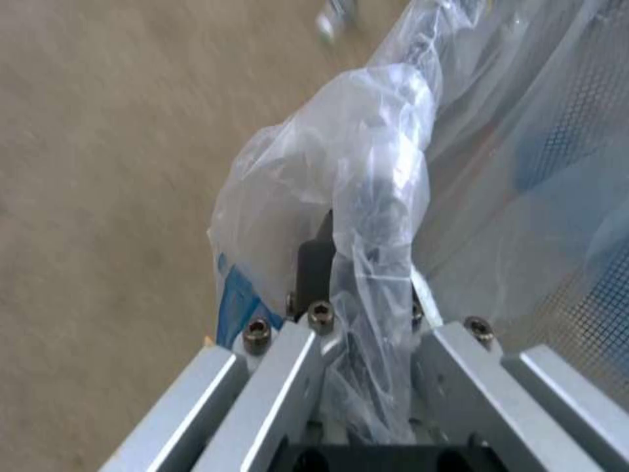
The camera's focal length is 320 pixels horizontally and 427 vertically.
pixel (x=464, y=134) z-depth: 0.181 m
camera-nearest of pixel (x=439, y=354) and pixel (x=66, y=274): pixel (x=439, y=354)
pixel (x=134, y=164) to pixel (x=439, y=354) dist: 0.434 m
pixel (x=145, y=42) depth from viewpoint: 0.464 m
pixel (x=134, y=164) compared to pixel (x=284, y=280), nearer: pixel (x=284, y=280)
pixel (x=398, y=75) z distance from camera: 0.121 m
